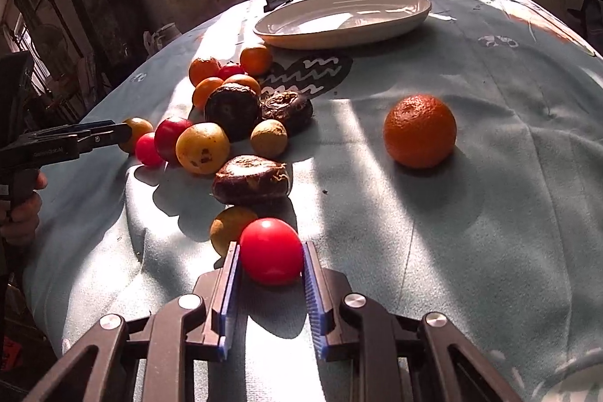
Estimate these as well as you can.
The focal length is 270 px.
> If the lone orange seen at (419,130) were exchanged with the small yellow-brown fruit seen at (229,226), would the lone orange seen at (419,130) have to travel leftward in the camera's view?
(A) no
(B) yes
(B)
> If the lone orange seen at (419,130) shifted slightly right in the frame, would the horizontal distance between the lone orange seen at (419,130) and the small red fruit seen at (272,251) shrink?
(A) no
(B) yes
(A)
> Sorting by position in the frame with the highest in the image listed first, which of the lone orange seen at (419,130) or the small yellow-brown fruit seen at (229,226) comes first?
(A) the small yellow-brown fruit
(B) the lone orange
(B)
